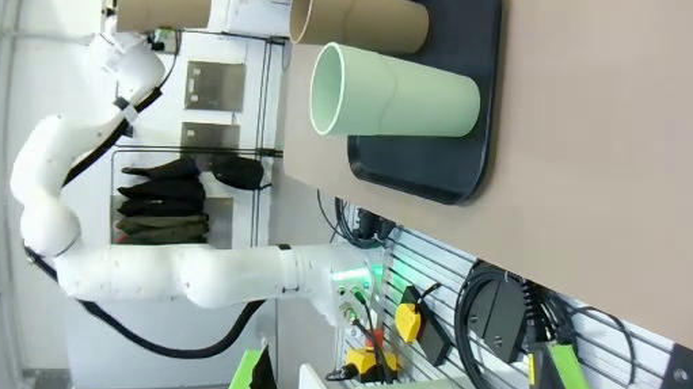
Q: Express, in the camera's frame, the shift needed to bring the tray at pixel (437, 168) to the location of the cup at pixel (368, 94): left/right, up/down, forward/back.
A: Left: 7.3 cm, up: 5.2 cm, back: 14.5 cm.
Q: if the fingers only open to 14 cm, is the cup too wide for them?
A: No.
